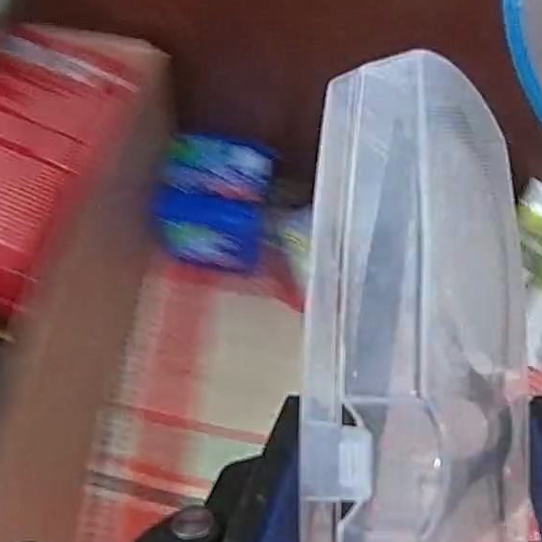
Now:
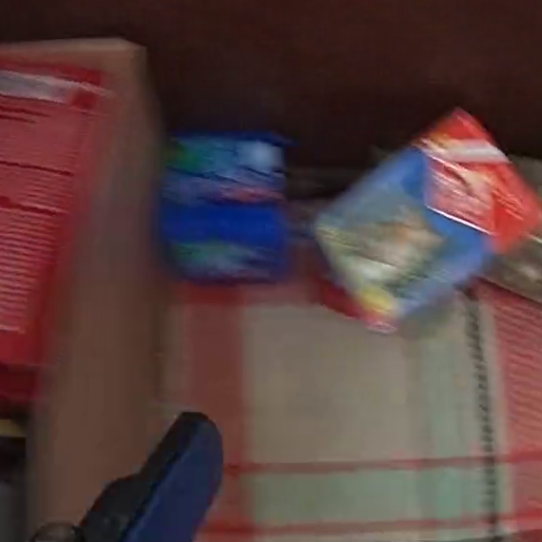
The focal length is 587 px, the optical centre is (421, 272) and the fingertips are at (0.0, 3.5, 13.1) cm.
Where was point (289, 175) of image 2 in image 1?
[271, 183]
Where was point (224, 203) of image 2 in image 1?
[210, 194]
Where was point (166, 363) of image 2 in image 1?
[139, 319]
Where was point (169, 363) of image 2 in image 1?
[141, 320]
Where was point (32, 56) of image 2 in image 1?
[76, 43]
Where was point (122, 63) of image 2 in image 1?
[148, 64]
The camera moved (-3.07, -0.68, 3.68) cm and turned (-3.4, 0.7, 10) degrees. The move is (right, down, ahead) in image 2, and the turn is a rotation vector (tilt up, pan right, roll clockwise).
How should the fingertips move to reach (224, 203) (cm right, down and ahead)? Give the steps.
Same point in image 1: (210, 194)
Lens distortion: too large to triangulate
Depth by eye: about 25.1 cm
Right of the camera: about -8.8 cm
Down from the camera: about -3.1 cm
Offset = (right, down, depth) - fingertips = (-8.8, -3.1, 25.1) - (0.0, 3.5, 13.1) = (-8.8, -6.6, 12.0) cm
Between the fingers? no
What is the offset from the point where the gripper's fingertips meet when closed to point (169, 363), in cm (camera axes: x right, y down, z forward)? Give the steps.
Same point in image 1: (141, 320)
Lens distortion: too large to triangulate
Depth by eye: about 26.5 cm
Right of the camera: about -12.3 cm
Down from the camera: about 4.5 cm
Offset = (right, down, depth) - fingertips = (-12.3, 4.5, 26.5) - (0.0, 3.5, 13.1) = (-12.3, 1.0, 13.4) cm
Between the fingers? no
